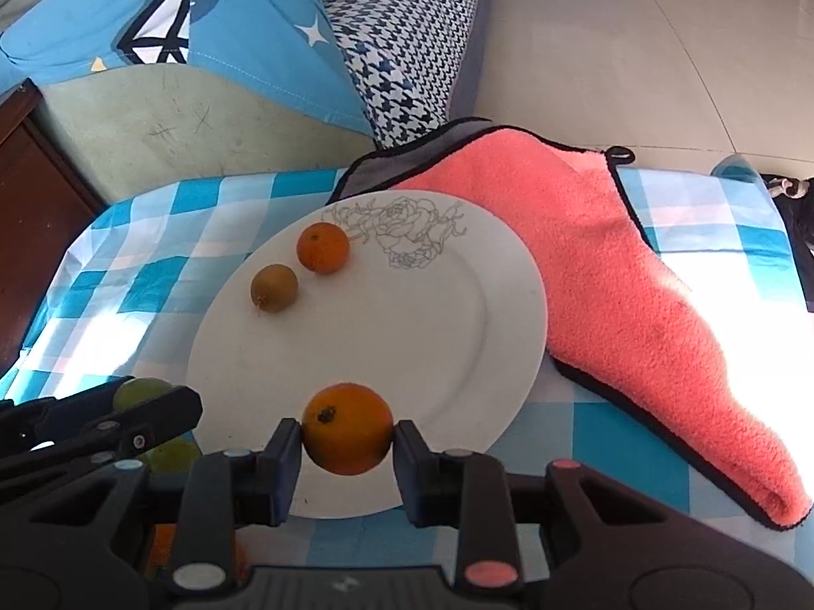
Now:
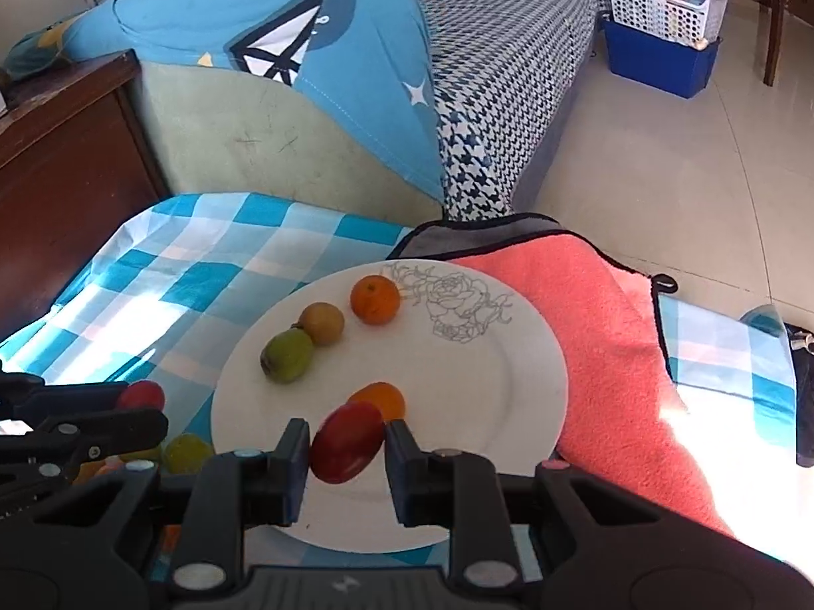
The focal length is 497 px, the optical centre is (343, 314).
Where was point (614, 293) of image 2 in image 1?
[567, 175]
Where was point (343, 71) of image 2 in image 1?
[231, 32]
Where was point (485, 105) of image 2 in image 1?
[393, 30]
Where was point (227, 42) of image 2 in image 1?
[113, 41]
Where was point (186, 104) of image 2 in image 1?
[93, 114]
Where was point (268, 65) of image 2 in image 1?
[158, 50]
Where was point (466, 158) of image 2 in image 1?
[385, 85]
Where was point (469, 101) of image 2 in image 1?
[375, 30]
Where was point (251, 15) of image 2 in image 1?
[127, 7]
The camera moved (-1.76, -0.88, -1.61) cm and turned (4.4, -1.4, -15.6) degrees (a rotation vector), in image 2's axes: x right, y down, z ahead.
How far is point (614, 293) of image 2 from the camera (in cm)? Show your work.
Match in image 1: (567, 175)
Lens distortion: too large to triangulate
Depth: about 26.7 cm
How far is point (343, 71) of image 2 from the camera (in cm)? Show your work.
Match in image 1: (231, 32)
Lens distortion: too large to triangulate
Depth: about 33.8 cm
